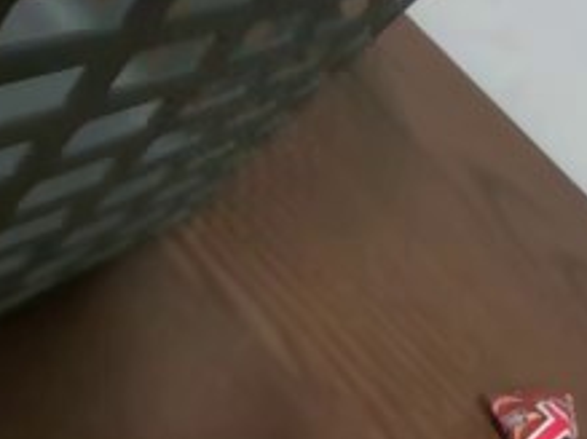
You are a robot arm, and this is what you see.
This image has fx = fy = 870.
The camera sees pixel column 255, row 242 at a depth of 44.1 cm.
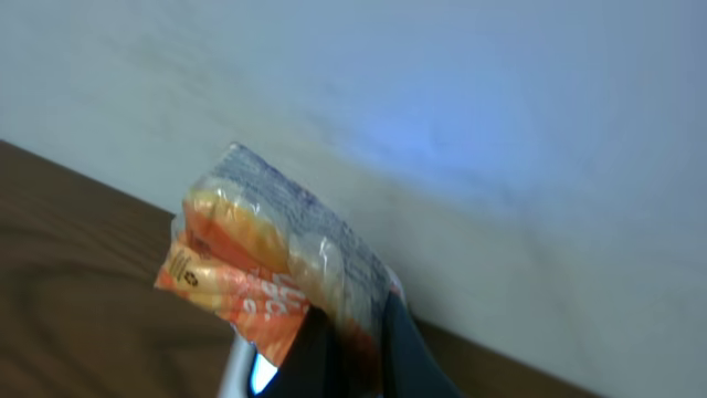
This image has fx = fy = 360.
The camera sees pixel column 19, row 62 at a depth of 26.3 cm.
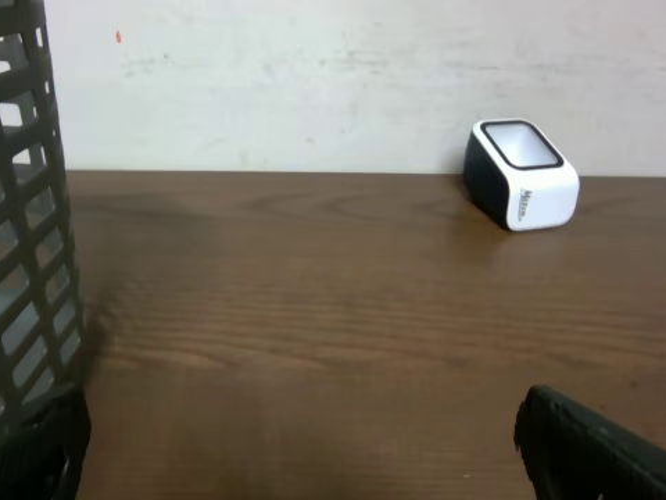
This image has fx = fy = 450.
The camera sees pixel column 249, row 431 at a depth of 26.7 cm.
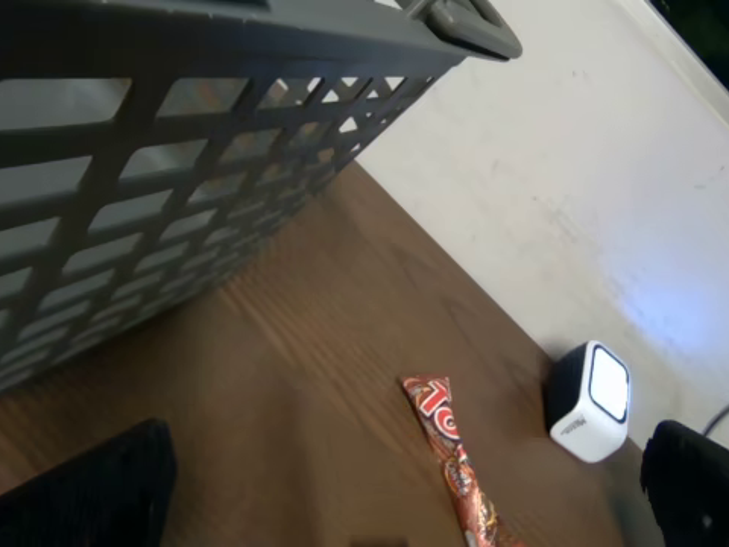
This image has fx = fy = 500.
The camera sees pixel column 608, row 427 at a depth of 53.6 cm.
